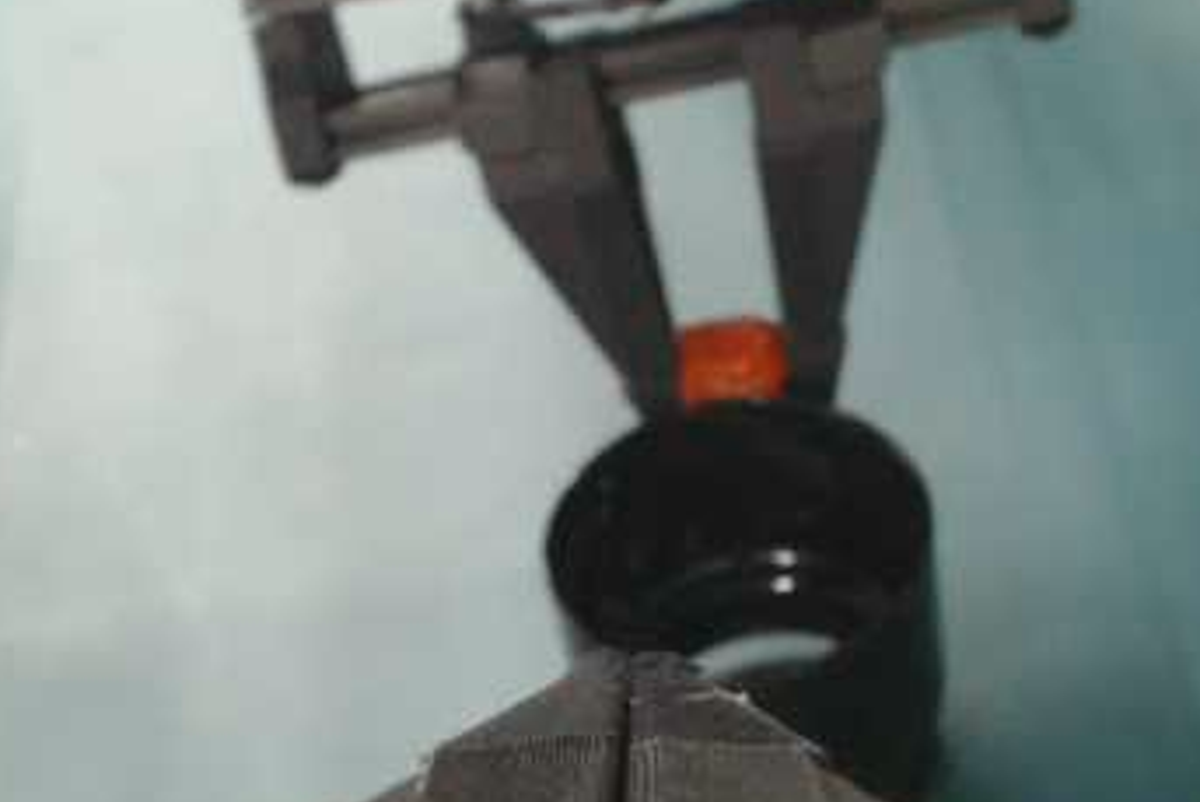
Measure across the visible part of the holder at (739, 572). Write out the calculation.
Actual size ≈ 7.4 cm
Edges: (587, 467), (938, 640)
Size in pixels = sqrt((938 - 587)^2 + (640 - 467)^2) = 391 px
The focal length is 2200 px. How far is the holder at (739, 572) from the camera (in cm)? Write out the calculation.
Depth = focal length * actual size / size in pixels = 2200 * 7.4 / 391 = 41.6 cm
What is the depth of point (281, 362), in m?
0.56
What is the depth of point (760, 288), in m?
0.55
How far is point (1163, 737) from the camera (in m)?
0.44
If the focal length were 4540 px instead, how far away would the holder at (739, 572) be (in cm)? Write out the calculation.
Depth = focal length * actual size / size in pixels = 4540 * 7.4 / 391 = 85.9 cm
